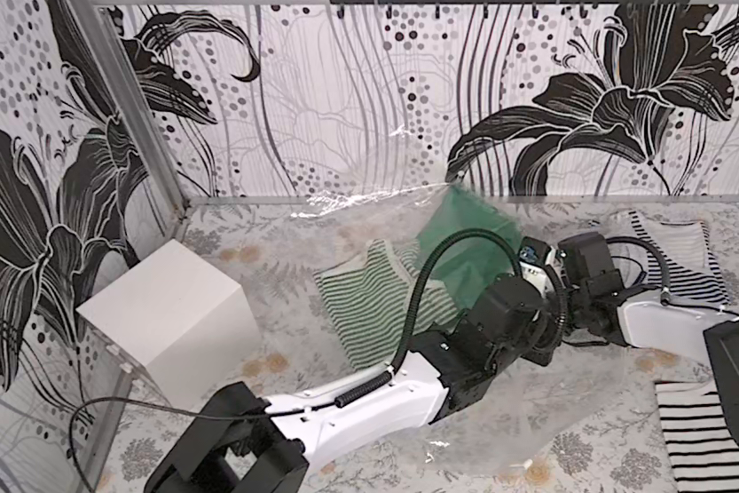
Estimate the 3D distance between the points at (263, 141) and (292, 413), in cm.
77.9
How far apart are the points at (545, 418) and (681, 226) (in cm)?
46.8
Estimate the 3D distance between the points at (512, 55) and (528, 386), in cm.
52.7
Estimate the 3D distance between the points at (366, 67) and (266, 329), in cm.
45.7
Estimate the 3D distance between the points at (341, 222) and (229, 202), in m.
0.231
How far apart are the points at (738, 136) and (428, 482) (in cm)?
81.5
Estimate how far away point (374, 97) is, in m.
1.103
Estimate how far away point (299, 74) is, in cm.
106.5
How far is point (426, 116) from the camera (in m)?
1.137
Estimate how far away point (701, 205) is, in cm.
122.7
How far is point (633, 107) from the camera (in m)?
1.132
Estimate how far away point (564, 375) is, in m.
0.998
